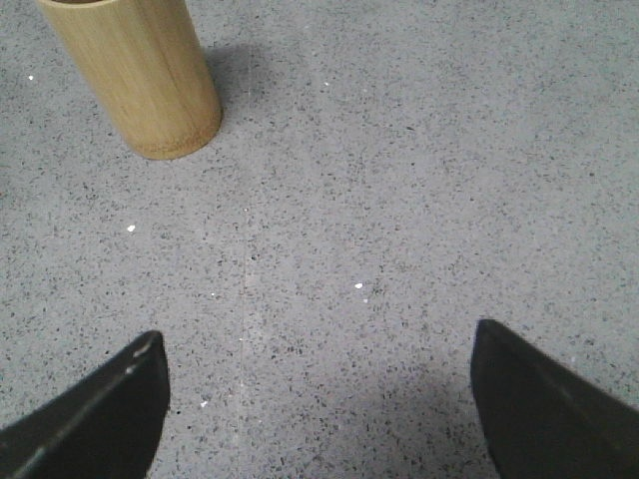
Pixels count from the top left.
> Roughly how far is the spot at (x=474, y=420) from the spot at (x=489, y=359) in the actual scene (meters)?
Roughly 0.181m
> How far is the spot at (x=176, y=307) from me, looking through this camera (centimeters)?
Roughly 30.7cm
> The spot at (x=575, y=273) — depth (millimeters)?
Roughly 299mm
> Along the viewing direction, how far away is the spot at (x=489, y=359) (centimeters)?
Roughly 10.4cm
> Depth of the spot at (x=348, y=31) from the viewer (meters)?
Roughly 0.431m
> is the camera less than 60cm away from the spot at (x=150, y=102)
Yes
